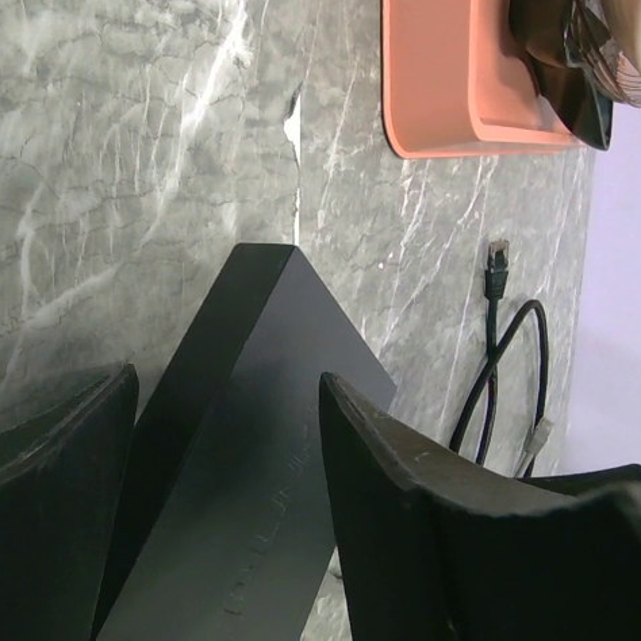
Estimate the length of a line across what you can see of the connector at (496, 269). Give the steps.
Actual size ≈ 4.3 cm
Endpoints: (496, 241), (496, 299)
Size in pixels = 299 − 241 = 58 px
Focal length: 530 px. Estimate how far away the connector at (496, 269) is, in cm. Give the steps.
Distance = focal length × actual size / size in pixels = 530 × 4.3 / 58 = 39.3 cm
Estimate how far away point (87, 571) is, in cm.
11.0
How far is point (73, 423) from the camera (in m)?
0.10
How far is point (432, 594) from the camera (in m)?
0.06
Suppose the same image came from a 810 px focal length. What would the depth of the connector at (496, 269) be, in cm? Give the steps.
Distance = focal length × actual size / size in pixels = 810 × 4.3 / 58 = 60.1 cm
